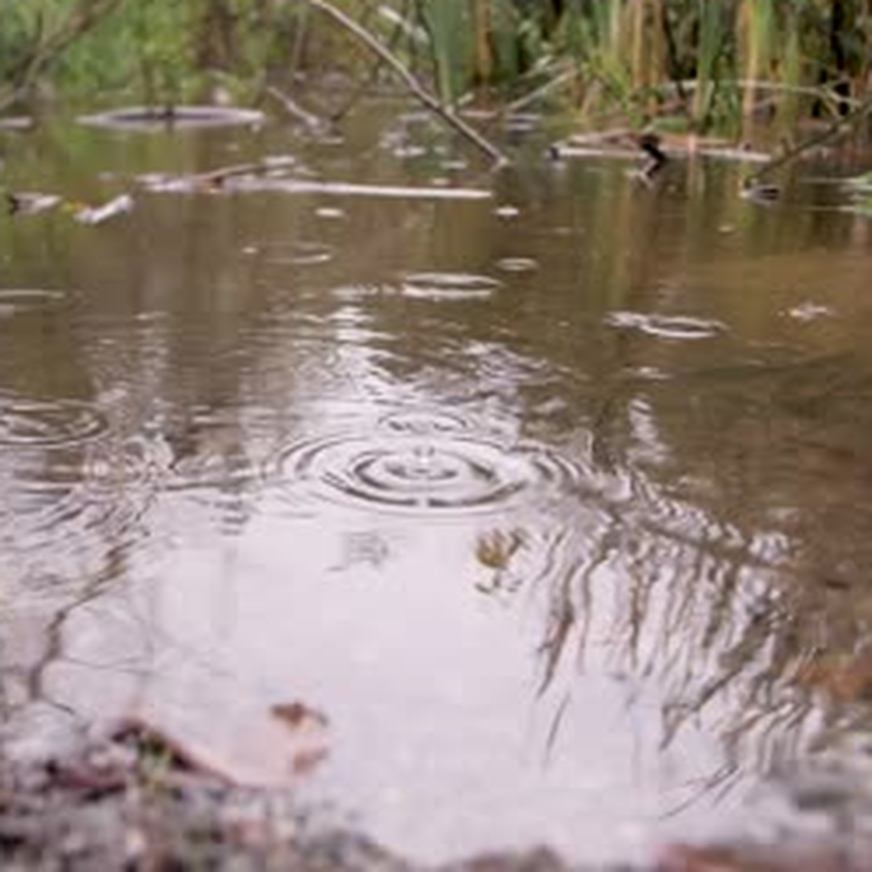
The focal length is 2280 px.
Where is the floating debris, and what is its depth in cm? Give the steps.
Location: (351, 190)
Edges: (229, 183), (492, 197)
Apparent size = sqrt((492 - 229)**2 + (197 - 183)**2) = 263 px
Physical size ~ 31.5 cm
Distance from the camera = focal length * physical size / apparent size = 2280 * 31.5 / 263 = 273.1 cm
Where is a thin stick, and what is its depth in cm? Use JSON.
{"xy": [376, 50], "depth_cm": 280.5}
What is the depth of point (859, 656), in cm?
138.1
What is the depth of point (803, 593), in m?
1.44
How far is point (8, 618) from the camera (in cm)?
144.4
